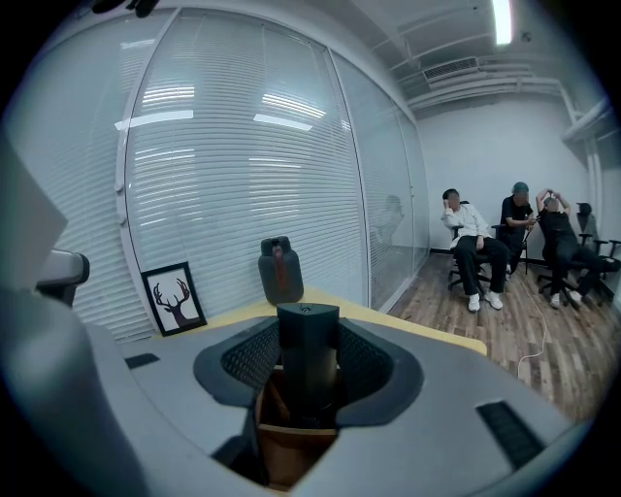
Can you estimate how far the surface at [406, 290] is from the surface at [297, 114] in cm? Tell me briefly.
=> The surface at [297, 114] and the surface at [406, 290] are 191cm apart.
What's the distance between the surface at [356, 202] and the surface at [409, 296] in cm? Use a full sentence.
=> The Euclidean distance from the surface at [356, 202] to the surface at [409, 296] measures 128cm.
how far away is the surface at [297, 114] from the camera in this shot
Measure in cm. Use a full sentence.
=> The surface at [297, 114] has a depth from the camera of 57cm.
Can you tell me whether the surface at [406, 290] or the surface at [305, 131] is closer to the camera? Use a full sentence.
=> Of the surface at [305, 131] and the surface at [406, 290], the one nearer the lens is the surface at [305, 131].
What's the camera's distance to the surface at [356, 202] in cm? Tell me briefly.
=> The surface at [356, 202] lies at roughly 85cm from the camera.
